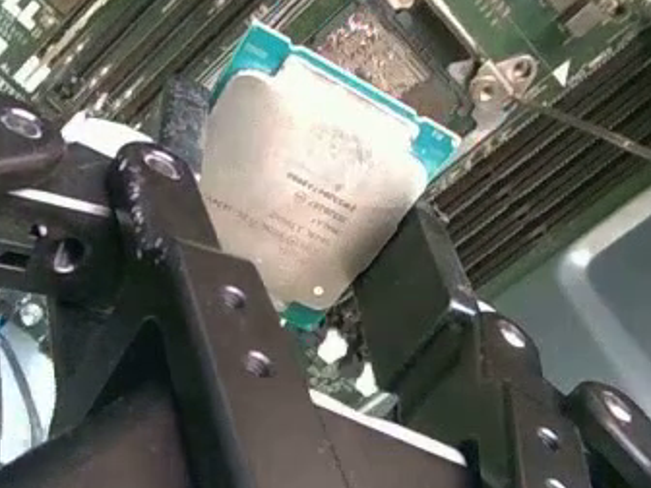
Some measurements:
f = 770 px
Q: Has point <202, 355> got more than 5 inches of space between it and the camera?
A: No
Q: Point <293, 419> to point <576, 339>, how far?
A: They're about 8 inches apart.
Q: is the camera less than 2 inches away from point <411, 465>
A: No
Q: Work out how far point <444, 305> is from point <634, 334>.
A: 5 inches or so.
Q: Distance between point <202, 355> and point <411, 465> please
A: Around 1 inch, point to point.
